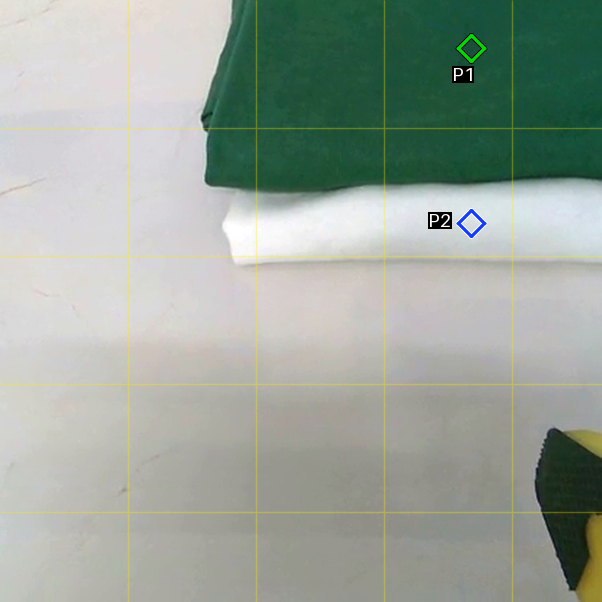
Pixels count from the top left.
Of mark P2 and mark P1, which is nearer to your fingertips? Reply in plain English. Mark P2 is the closer one.
